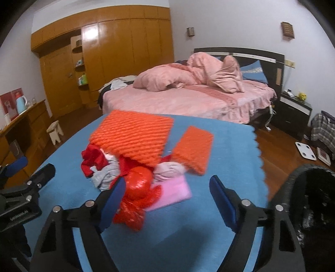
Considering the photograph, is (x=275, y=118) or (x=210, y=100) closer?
(x=210, y=100)

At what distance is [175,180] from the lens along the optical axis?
18.8 cm

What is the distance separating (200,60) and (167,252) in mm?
1363

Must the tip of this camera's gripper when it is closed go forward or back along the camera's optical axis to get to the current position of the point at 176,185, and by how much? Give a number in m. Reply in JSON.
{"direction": "forward", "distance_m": 0.053}

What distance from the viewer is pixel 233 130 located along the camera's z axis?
0.33 m

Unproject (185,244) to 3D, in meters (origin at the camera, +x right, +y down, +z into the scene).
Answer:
(0.022, 0.128, 0.125)

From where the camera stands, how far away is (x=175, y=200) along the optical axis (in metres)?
0.17

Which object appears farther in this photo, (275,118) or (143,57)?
(143,57)

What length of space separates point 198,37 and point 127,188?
3127 mm

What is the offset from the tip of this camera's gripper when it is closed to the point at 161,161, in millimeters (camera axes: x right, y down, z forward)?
(-11, -4, 93)

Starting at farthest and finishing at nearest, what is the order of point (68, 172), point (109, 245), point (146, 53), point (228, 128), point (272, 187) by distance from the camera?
point (146, 53), point (272, 187), point (228, 128), point (68, 172), point (109, 245)

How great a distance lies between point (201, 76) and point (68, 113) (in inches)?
131.10

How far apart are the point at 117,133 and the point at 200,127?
0.743 ft

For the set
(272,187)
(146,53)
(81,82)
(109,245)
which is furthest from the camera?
(146,53)

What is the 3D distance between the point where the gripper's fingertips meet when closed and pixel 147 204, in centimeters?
5.9

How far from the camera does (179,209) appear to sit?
0.17 m

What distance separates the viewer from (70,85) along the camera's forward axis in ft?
7.59

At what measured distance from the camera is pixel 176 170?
0.20 meters

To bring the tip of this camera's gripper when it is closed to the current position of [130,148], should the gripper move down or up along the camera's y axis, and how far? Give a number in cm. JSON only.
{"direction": "up", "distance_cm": 2.8}

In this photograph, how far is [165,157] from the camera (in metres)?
0.23

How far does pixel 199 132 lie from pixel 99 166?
0.720 feet

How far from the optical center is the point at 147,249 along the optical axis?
4.75 inches

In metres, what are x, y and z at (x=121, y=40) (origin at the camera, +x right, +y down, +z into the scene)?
(-1.051, -2.341, 2.104)

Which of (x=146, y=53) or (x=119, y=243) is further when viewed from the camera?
(x=146, y=53)

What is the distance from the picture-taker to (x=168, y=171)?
192 mm

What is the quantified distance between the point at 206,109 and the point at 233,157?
469 millimetres

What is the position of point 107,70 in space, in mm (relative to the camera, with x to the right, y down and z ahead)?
(-1357, -1634, 2335)
